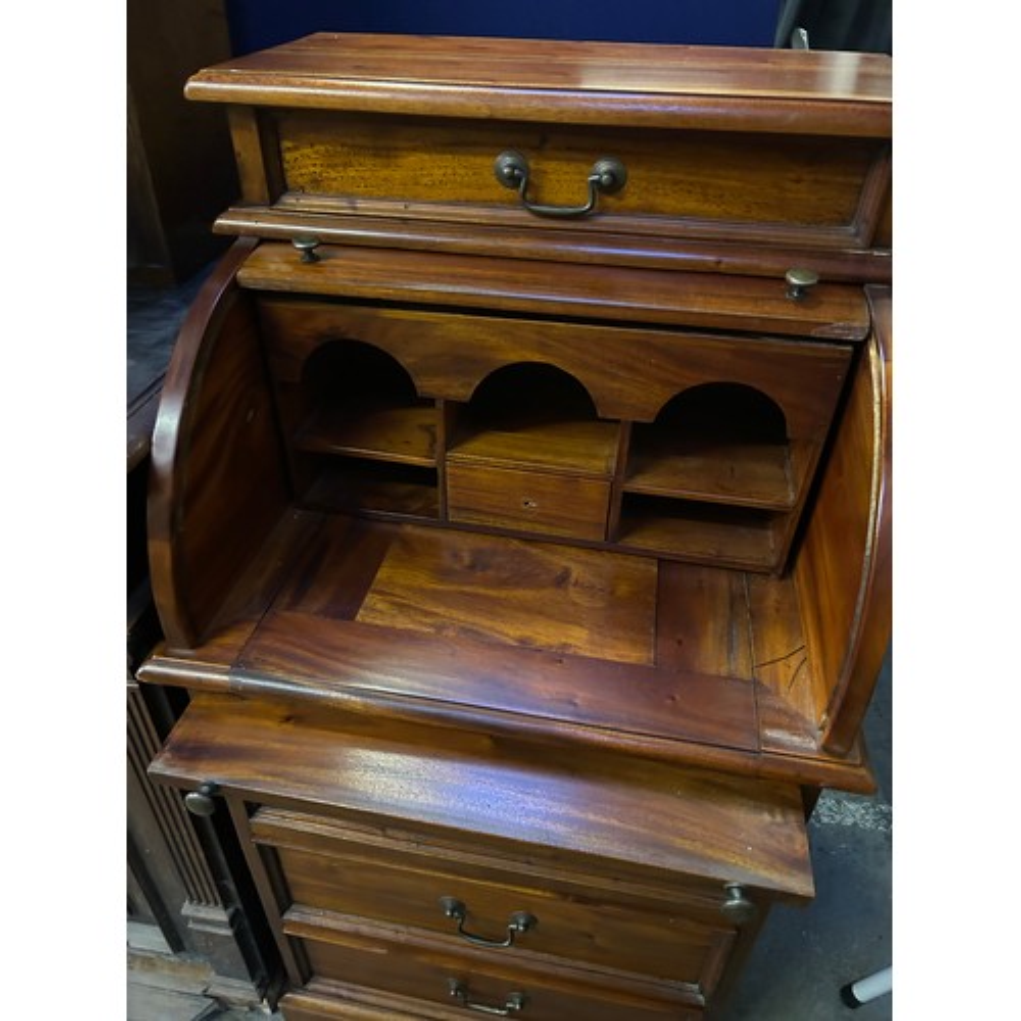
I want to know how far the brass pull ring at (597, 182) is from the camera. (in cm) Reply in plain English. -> Depth: 94.8 cm.
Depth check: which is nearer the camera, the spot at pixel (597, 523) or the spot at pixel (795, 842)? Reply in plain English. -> The spot at pixel (795, 842) is closer.
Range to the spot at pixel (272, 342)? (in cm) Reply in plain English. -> I'd say 105.4 cm.
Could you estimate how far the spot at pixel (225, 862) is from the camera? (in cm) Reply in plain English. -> The depth is 127.9 cm.
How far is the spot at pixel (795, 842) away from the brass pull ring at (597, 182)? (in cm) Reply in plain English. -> It's about 57.8 cm.
